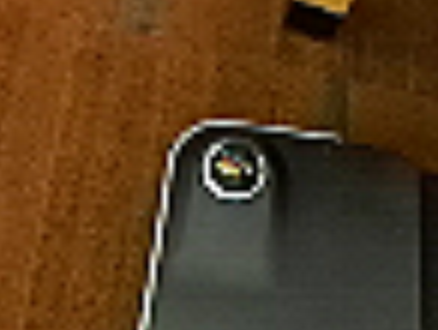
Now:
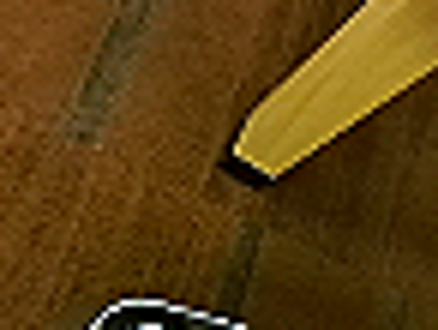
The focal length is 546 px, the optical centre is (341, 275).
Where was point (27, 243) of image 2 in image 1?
[117, 142]
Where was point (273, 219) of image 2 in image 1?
[355, 68]
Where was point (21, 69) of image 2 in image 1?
out of view
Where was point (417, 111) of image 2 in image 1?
out of view
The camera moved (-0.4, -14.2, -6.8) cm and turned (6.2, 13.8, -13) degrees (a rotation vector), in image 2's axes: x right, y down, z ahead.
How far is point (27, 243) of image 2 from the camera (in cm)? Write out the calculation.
In image 1: (117, 142)
Lens distortion: small
Corrected for the turn = (117, 142) rotated by (-6.2, -13.8, 13) degrees = (-12, 122)
Disparity in y = 122 - 243 = -121 px
Pixels from centre = 122 - 275 = -153 px
Depth = (focal length * move down - pixels from centre * move ahead) / disparity = (546 * (-14.2) - (-153) * (-6.8)) / (-121) = (-7753.2 - 1040.4) / (-121) = -8793.6 / (-121) = 72.7 cm
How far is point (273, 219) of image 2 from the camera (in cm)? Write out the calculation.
In image 1: (355, 68)
Lens distortion: small
Corrected for the turn = (355, 68) rotated by (-6.2, -13.8, 13) degrees = (264, 124)
Disparity in y = 124 - 219 = -95 px
Pixels from centre = 124 - 275 = -151 px
Depth = (focal length * move down - pixels from centre * move ahead) / disparity = (546 * (-14.2) - (-151) * (-6.8)) / (-95) = (-7753.2 - 1026.8) / (-95) = -8780 / (-95) = 92.4 cm
